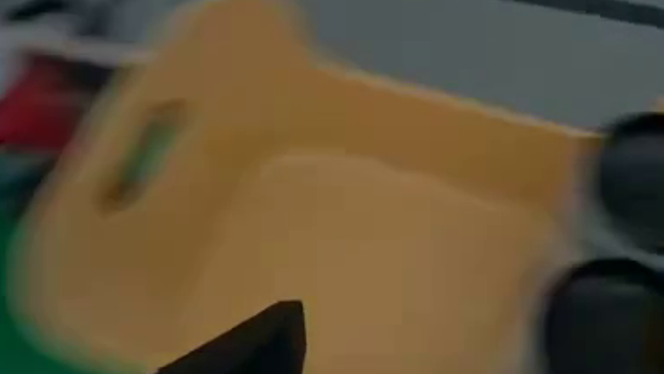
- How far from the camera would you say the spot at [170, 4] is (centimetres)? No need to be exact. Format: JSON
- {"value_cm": 165}
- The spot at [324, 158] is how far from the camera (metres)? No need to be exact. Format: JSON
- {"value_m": 0.38}
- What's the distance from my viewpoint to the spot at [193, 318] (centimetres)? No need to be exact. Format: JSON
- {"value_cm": 34}
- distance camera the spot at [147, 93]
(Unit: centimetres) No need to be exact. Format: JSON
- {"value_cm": 28}
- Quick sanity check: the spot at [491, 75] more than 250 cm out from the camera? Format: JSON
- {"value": false}
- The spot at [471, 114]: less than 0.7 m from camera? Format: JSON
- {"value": true}
